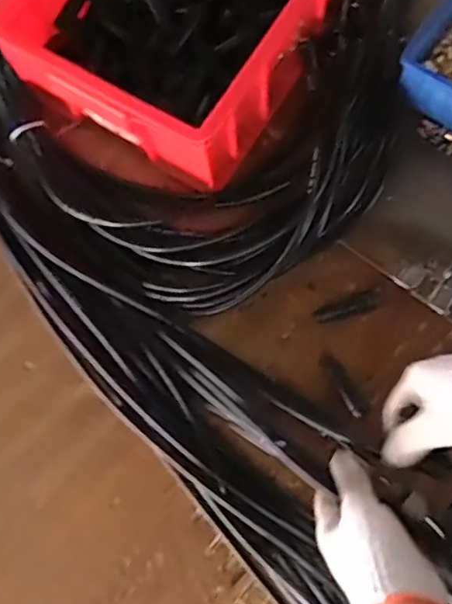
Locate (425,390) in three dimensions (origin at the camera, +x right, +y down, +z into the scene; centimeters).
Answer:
(16.7, 7.4, 49.0)

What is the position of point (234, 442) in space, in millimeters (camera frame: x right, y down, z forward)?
(10, 145, 627)

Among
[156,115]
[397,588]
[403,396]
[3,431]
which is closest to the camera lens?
[397,588]

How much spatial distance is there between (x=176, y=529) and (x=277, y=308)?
10.02 inches

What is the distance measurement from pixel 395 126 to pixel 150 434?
1.532ft

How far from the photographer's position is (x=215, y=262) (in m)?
0.677

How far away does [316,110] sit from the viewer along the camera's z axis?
2.264ft

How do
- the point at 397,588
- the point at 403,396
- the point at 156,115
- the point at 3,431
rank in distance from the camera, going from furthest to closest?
the point at 3,431, the point at 156,115, the point at 403,396, the point at 397,588

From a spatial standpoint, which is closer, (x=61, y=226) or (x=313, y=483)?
(x=313, y=483)

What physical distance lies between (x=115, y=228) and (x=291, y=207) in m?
0.207

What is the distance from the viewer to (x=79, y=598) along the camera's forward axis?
0.613 m

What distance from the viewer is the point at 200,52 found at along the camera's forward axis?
2.192 ft

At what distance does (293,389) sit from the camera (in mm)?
652

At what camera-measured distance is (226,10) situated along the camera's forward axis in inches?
25.98

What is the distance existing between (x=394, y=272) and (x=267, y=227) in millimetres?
156

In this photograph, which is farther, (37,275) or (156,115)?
(37,275)

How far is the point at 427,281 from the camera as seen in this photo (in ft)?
2.121

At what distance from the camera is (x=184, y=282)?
2.212 feet

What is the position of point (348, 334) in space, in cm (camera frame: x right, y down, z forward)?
(14.0, 3.6, 66.3)

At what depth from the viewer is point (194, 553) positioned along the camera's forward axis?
2.013 feet

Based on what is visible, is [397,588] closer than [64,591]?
Yes

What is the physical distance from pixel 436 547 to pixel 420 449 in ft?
0.299

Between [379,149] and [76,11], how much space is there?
41.7 cm
